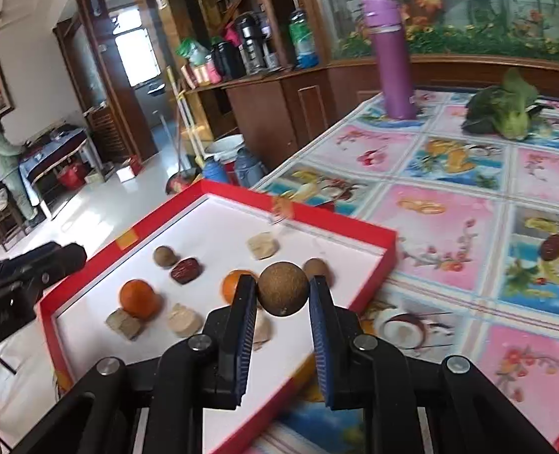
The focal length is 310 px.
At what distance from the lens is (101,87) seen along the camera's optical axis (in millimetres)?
3024

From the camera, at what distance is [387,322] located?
0.204 metres

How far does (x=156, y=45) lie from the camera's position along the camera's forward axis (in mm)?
1866

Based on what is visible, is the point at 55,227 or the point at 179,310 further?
the point at 55,227

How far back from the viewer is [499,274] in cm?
20.0

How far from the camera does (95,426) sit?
0.157 ft

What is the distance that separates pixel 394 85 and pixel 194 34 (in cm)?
187.0

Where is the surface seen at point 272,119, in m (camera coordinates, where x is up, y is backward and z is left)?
(0.580, -1.589, 0.038)

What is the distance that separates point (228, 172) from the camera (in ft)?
6.090

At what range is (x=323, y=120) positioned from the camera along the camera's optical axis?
153.9 centimetres

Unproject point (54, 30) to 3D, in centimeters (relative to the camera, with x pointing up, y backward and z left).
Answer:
(294.3, -304.4, 352.4)

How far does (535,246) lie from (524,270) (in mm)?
34

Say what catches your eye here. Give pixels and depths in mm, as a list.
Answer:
- round brown fruit (282,289): 119 mm

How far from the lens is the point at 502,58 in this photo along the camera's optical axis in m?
0.839

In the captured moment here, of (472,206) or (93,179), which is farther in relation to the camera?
(93,179)

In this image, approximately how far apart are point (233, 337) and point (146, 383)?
29mm

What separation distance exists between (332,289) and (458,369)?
6.59 inches

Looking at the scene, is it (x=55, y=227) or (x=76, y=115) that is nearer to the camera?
(x=55, y=227)
